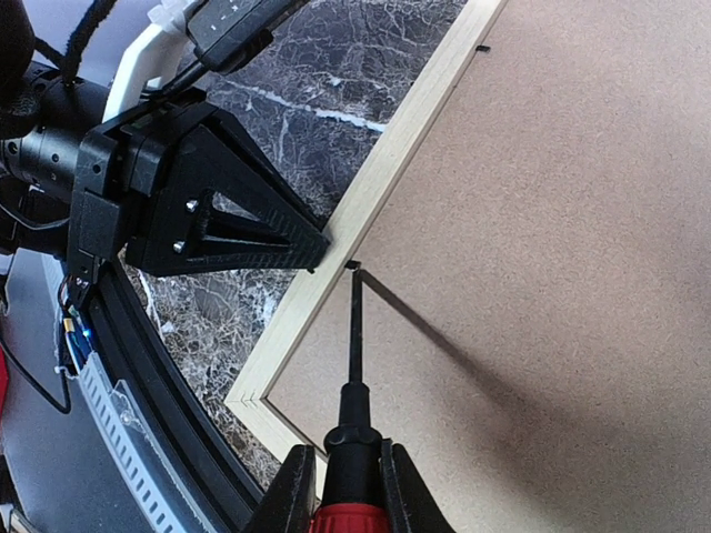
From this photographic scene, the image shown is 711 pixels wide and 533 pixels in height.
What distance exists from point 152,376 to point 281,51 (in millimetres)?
263

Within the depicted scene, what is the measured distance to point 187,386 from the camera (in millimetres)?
233

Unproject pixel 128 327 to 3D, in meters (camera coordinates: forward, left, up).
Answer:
(0.272, 0.176, -0.049)

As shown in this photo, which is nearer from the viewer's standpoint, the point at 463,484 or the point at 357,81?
the point at 463,484

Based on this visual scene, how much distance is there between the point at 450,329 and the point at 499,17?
16.9cm

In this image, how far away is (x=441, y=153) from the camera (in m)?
0.169

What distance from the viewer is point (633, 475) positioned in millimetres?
106

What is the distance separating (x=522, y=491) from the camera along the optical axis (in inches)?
4.93

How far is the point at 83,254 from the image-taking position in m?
0.120

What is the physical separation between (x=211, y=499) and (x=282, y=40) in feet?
1.103

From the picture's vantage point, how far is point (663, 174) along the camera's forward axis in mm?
123

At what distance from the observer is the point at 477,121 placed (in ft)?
0.538

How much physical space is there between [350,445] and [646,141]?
17.3 centimetres

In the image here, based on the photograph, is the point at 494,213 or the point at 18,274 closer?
the point at 494,213

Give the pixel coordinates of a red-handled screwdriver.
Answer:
(353,345)

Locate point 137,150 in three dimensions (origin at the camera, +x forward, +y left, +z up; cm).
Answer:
(10.9, 6.9, 3.9)

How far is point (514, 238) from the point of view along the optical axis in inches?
5.84
